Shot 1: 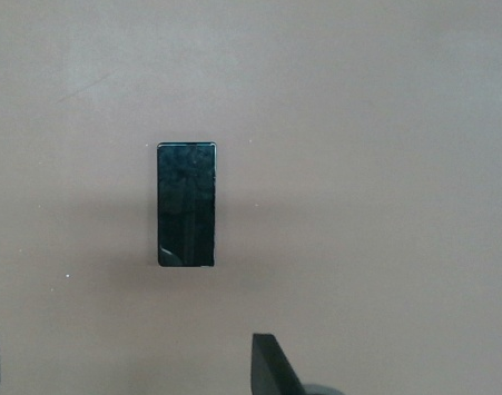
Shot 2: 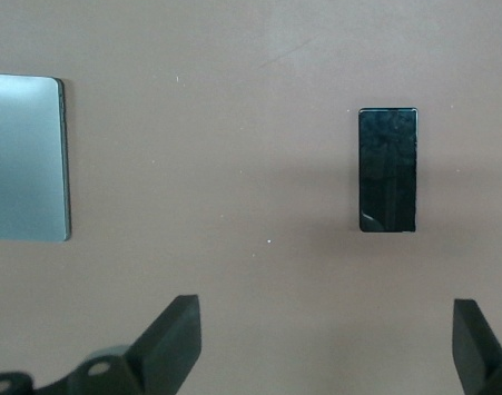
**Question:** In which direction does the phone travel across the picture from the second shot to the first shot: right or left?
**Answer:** left

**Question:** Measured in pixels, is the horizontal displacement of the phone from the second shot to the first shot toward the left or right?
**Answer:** left

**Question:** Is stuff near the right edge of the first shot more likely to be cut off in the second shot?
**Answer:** yes

